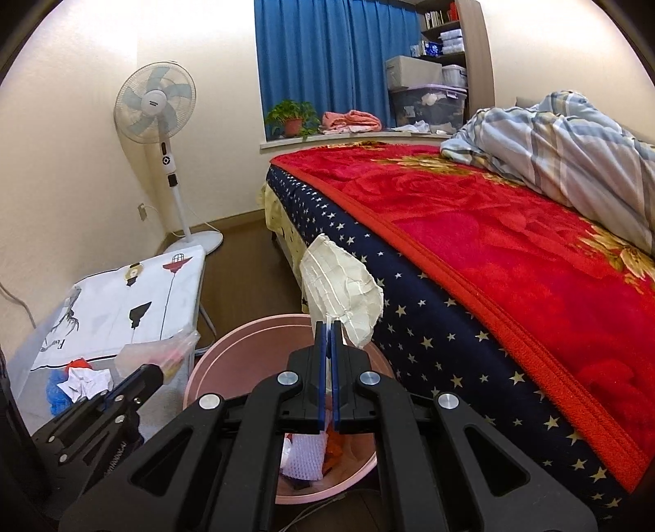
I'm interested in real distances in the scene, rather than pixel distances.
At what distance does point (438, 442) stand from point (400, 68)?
2486 millimetres

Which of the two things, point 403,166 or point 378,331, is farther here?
point 403,166

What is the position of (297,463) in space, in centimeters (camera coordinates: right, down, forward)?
(-4.8, 31.9, 32.0)

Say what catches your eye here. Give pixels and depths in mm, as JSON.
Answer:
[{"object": "crumpled cream paper bag", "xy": [339, 286], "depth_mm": 147}, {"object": "bed", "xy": [491, 245], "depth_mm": 207}]

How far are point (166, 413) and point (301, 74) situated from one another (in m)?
2.400

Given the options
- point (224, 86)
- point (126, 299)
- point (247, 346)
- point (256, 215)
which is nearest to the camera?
point (247, 346)

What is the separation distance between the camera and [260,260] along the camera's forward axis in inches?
47.96

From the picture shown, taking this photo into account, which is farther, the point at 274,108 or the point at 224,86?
the point at 274,108

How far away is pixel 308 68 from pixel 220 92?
102.9 cm

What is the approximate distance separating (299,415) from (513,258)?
0.222 meters

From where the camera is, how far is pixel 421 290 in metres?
0.200

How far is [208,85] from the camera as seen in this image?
3.532 feet

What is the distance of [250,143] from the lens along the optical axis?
53.84 inches

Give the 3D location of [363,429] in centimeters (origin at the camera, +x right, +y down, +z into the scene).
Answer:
(1.0, 4.6, 6.1)

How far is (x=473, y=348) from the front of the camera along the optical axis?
5.67 inches

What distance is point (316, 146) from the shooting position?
1515 mm

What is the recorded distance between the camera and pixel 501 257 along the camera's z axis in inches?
7.48

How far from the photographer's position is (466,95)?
5.335 feet
